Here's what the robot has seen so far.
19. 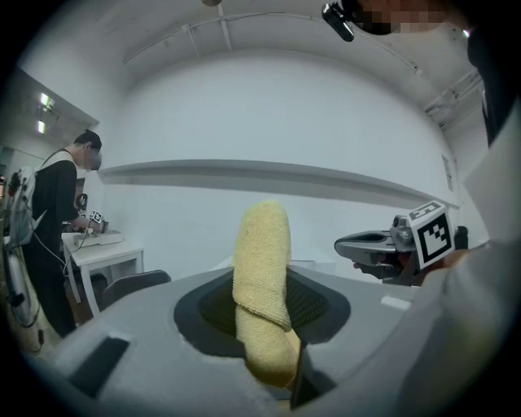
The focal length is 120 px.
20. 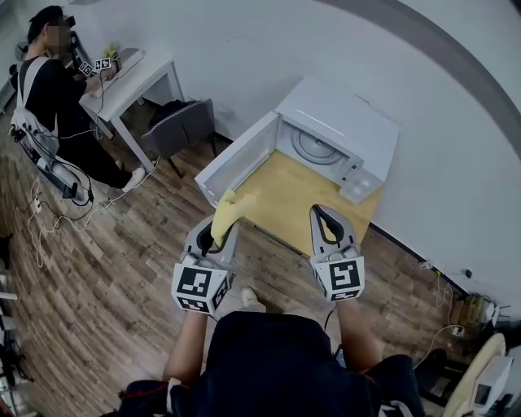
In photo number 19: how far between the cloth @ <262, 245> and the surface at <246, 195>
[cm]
75.5
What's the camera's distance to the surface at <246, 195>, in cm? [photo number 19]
83.4
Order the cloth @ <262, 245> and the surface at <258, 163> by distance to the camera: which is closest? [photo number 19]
cloth @ <262, 245>
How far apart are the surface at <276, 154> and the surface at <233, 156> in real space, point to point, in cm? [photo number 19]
25.6
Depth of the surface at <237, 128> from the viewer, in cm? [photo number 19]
70.8
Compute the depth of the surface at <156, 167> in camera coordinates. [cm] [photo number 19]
84.1
